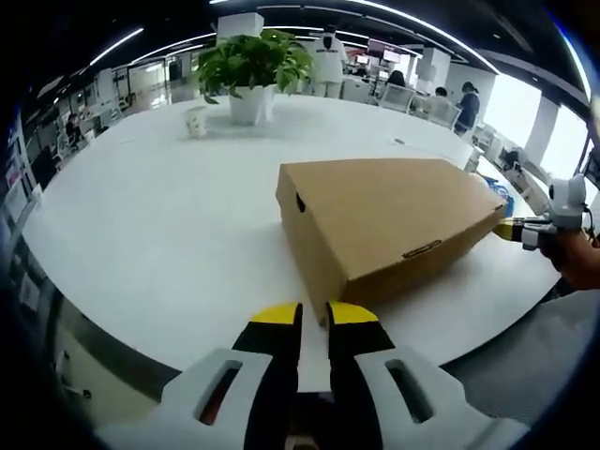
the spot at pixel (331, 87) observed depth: 242 cm.
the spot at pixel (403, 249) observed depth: 12 cm.
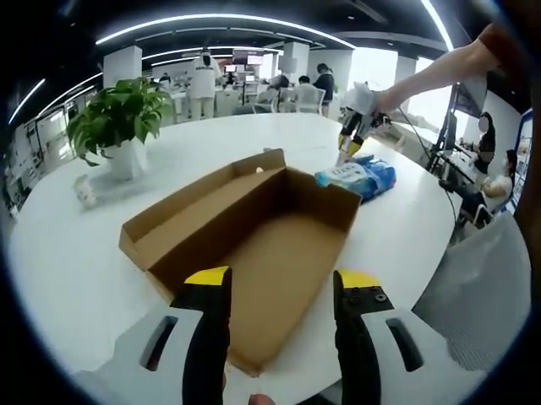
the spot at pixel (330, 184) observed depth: 30 cm.
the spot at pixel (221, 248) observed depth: 25 cm.
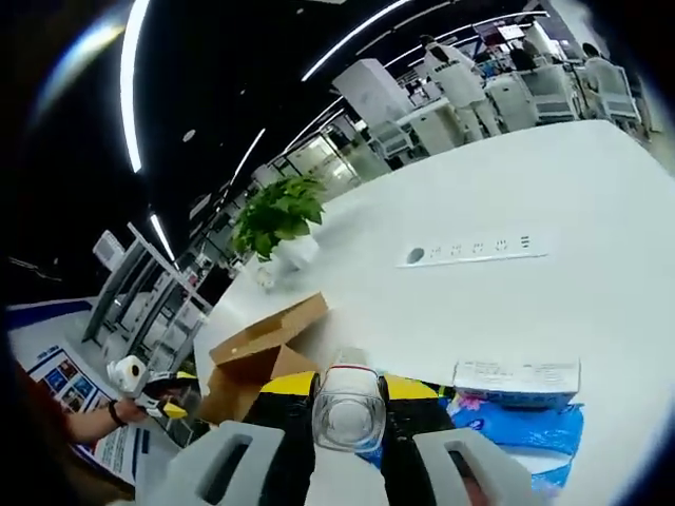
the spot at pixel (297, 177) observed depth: 65 cm.
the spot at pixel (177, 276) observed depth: 177 cm.
